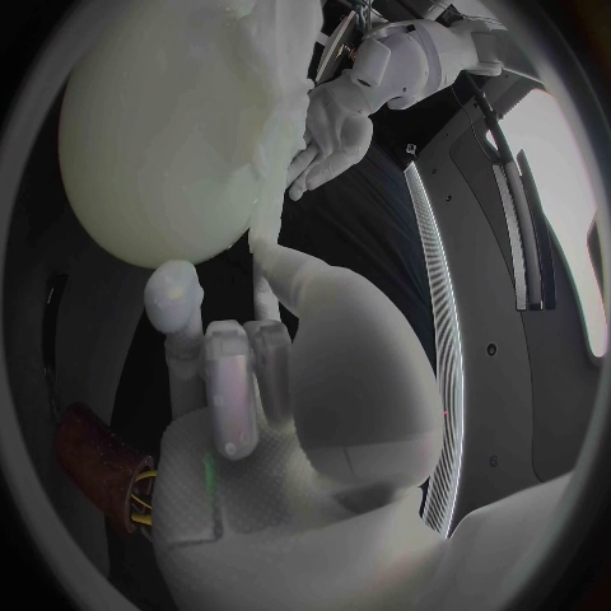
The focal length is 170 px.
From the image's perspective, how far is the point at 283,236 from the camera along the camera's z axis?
730mm

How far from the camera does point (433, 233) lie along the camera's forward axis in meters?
1.46

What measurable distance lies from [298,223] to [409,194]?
199.2 centimetres

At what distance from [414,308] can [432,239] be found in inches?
33.22

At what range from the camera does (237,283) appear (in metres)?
0.59

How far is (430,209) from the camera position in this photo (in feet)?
5.05

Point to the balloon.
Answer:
(166, 140)

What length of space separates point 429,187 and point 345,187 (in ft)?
4.94

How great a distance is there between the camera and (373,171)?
4.613 feet

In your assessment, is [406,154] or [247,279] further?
[406,154]

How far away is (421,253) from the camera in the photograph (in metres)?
1.48

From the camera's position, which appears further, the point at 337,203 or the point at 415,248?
the point at 415,248

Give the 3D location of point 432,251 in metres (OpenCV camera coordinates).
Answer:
(1.363, -0.449, 1.441)

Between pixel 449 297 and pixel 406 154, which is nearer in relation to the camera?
pixel 449 297

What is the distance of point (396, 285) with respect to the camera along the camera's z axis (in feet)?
3.55

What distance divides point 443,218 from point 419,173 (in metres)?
0.89

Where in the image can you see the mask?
(270, 190)

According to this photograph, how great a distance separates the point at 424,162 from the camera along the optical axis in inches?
67.70

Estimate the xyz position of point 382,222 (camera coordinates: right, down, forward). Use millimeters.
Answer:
(637, -520, 1190)
